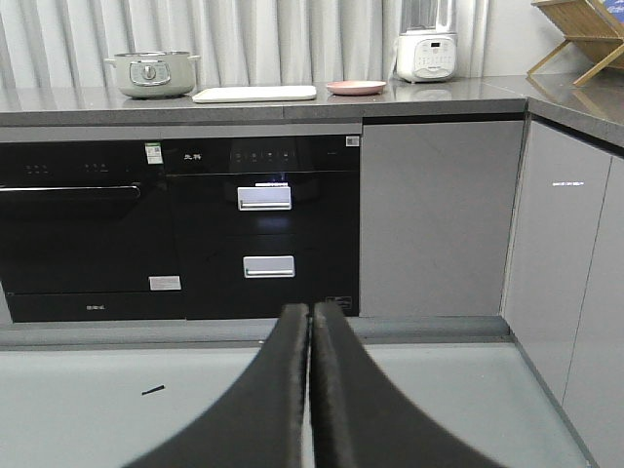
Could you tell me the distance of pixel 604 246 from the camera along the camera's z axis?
39.57 inches

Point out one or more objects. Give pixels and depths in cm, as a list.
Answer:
- wooden rack [583,33]: 165.9 cm

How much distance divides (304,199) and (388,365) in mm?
601

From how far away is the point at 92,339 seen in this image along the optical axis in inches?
67.14

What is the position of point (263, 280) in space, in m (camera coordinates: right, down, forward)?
(-0.158, 0.200, 1.605)

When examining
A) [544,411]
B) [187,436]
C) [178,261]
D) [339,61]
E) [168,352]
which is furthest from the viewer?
[339,61]

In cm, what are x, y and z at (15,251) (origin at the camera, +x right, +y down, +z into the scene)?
(-94.3, 9.8, 155.9)

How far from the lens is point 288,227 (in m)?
1.53

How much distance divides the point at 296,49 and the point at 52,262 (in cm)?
118.2

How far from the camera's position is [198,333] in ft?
5.56

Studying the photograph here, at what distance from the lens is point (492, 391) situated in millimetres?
1430

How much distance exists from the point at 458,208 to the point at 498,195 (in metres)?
0.12

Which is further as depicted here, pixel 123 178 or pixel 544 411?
pixel 123 178

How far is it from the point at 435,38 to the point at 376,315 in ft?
3.22

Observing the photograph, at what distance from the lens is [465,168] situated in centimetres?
143.8

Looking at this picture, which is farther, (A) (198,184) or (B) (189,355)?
(B) (189,355)

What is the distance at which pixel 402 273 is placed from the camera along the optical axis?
1.58 meters

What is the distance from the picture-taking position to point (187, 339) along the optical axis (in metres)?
1.70
